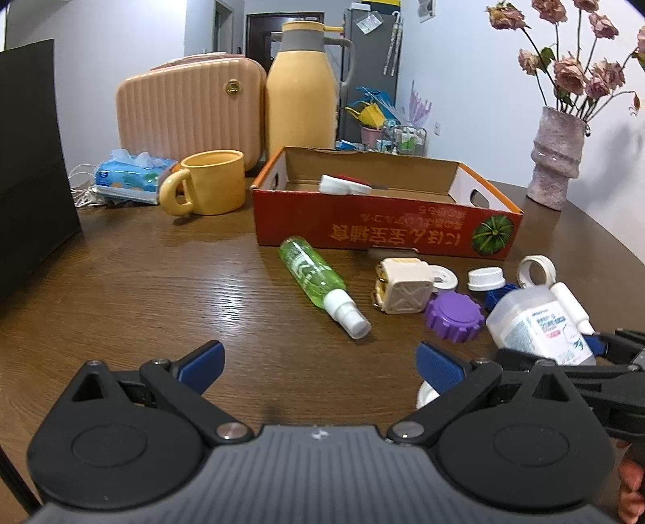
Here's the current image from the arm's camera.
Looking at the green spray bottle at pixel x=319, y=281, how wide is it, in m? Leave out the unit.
0.031
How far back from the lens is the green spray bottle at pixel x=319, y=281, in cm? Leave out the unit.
25.4
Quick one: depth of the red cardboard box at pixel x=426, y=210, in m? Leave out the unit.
0.309
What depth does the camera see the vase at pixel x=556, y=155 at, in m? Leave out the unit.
0.490
